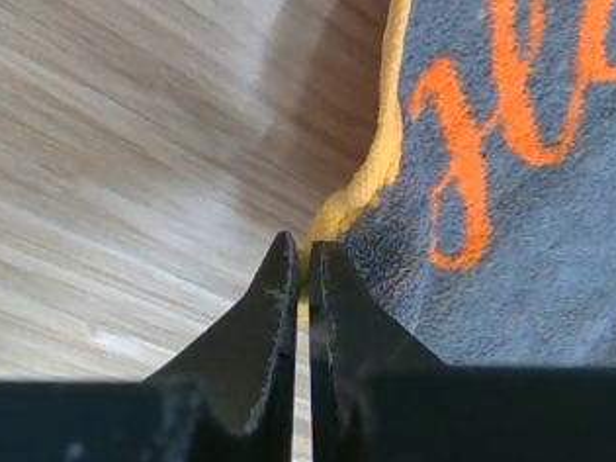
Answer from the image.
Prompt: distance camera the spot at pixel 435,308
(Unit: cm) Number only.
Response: 19.6

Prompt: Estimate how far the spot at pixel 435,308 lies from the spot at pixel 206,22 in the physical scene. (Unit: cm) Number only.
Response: 9.4

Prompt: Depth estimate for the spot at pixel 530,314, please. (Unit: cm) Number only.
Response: 20.9

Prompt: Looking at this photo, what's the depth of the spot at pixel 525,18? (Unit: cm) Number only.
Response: 16.5

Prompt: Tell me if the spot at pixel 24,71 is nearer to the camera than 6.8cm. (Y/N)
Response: N.

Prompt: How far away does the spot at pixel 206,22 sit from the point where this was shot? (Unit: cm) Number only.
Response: 14.4

